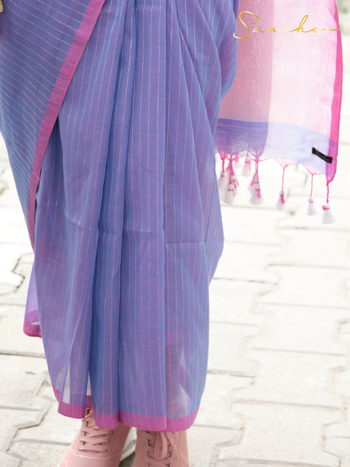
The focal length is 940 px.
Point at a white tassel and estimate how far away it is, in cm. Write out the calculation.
Location: (223, 183)
Opposite edges: (220, 199), (224, 170)
Size in the image = sqrt((224 - 220)^2 + (199 - 170)^2) = 29 px
Physical size: about 6.0 cm
Depth = focal length * physical size / size in the image = 940 * 6.0 / 29 = 194.5 cm
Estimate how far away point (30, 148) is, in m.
1.580
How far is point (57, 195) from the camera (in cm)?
156.9
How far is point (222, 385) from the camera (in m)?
2.006
